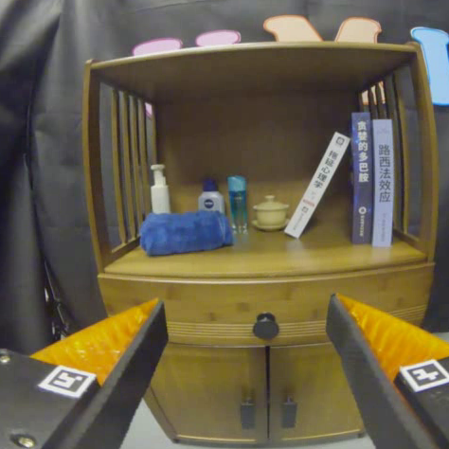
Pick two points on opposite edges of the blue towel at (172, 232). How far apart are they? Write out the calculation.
Actual size ≈ 17.2 cm
Edge pixels: (141, 235), (231, 229)
Size in pixels = √((231 - 141)² + (235 - 229)²) = 90 px
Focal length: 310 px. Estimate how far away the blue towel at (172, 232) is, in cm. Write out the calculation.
Distance from the camera = focal length · actual size / size in pixels = 310 · 17.2 / 90 = 59.2 cm
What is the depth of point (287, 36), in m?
0.772
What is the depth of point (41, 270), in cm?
68.5
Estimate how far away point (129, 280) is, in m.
0.437
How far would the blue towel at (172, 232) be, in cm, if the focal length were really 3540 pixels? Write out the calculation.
Distance from the camera = focal length · actual size / size in pixels = 3540 · 17.2 / 90 = 676.5 cm
